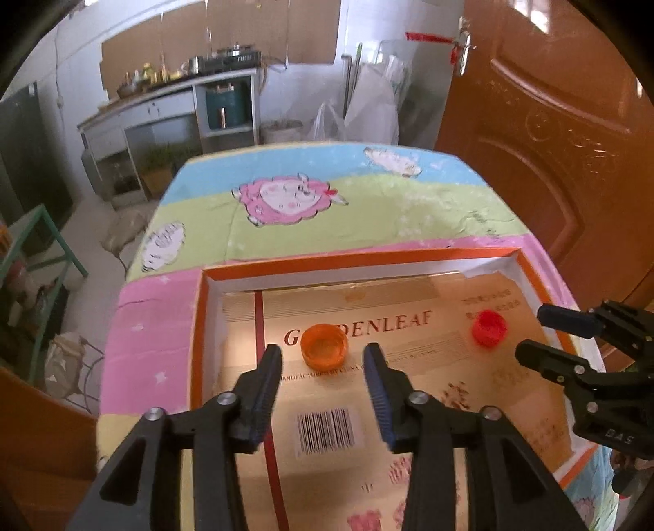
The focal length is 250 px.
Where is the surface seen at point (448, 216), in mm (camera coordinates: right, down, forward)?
(156, -87, 281)

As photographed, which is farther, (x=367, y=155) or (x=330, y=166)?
(x=367, y=155)

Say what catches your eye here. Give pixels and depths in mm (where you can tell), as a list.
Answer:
- orange bottle cap (323,345): 163 mm
- brown wooden door (551,143)
- red cap (488,327): 170 mm
- orange-rimmed shallow box (352,258): 182 mm
- cartoon-sheep cloth (328,195): 285 mm

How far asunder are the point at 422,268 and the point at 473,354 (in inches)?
3.34

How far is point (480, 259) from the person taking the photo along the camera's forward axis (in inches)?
8.12

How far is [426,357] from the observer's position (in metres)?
0.164

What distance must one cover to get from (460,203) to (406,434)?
337 mm

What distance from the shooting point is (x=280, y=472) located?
0.116 m

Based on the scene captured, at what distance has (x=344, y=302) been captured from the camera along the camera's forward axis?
0.625 feet

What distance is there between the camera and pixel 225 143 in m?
1.292

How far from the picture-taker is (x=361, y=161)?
35.1cm

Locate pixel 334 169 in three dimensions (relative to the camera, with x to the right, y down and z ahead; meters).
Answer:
(0.014, -0.164, 0.328)

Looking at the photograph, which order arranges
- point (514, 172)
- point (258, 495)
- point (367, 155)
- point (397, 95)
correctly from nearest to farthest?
point (258, 495)
point (367, 155)
point (514, 172)
point (397, 95)

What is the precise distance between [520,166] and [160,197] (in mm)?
1895

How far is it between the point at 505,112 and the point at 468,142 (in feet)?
0.646

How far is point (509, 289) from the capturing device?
0.665ft

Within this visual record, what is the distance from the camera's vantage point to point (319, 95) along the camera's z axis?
55.41 inches

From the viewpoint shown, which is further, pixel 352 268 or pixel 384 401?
pixel 352 268
